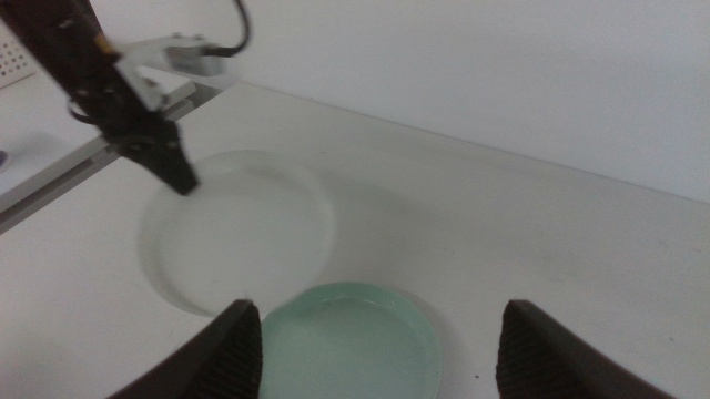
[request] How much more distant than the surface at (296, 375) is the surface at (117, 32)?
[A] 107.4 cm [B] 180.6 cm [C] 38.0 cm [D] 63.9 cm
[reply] D
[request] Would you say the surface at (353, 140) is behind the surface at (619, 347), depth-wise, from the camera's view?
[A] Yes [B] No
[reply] A
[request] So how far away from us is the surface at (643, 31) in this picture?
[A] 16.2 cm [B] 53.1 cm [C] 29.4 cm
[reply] B
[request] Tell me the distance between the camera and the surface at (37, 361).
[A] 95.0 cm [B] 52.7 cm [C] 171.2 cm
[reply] B
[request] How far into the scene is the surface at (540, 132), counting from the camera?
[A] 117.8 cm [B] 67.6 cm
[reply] B
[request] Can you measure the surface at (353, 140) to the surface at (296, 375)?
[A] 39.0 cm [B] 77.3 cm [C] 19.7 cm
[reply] A
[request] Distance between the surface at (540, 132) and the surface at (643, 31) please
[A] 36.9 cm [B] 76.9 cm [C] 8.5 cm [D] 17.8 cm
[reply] D
